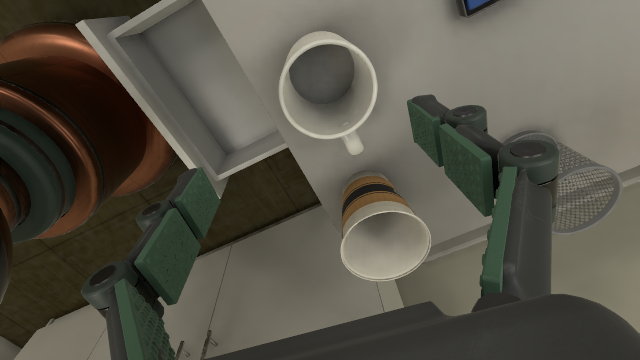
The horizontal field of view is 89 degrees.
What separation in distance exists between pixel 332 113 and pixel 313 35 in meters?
0.074

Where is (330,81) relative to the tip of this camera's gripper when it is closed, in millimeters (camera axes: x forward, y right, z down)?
(173, 17, -94)

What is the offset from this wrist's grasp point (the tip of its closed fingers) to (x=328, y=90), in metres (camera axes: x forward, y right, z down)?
(0.177, 0.015, -0.086)

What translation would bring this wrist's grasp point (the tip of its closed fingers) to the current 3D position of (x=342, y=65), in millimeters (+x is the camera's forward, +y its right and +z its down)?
(165, 29, -109)

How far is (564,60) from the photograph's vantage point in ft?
1.155

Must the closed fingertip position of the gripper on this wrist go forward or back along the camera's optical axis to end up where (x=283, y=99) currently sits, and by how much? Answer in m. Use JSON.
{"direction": "forward", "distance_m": 0.091}

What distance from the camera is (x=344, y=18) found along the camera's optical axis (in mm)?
321

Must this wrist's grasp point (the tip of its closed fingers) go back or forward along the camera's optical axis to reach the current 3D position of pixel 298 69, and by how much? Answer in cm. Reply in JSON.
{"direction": "forward", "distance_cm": 16.5}

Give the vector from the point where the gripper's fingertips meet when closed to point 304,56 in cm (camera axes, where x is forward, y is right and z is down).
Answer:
(15.9, -1.0, -11.6)

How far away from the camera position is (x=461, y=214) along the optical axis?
17.57 inches

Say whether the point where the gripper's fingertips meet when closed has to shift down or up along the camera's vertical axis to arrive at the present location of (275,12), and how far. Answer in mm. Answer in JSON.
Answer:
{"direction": "up", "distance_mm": 153}

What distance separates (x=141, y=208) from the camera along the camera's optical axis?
1.288 metres

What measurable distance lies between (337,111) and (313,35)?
0.241 feet

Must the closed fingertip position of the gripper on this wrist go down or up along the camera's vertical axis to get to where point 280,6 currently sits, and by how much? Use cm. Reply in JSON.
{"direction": "up", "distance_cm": 15.7}

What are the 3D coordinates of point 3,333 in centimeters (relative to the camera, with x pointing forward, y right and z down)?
(159.3, -155.3, 75.3)

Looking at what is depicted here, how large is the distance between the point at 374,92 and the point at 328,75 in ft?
0.308

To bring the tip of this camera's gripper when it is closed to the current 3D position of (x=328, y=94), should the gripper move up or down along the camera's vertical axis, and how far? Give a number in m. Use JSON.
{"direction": "up", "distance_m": 0.082}

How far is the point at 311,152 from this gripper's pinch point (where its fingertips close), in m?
0.220

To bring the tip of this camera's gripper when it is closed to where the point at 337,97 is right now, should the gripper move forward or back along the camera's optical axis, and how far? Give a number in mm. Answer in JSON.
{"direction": "forward", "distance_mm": 181}

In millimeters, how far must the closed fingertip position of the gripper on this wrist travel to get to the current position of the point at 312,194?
1131
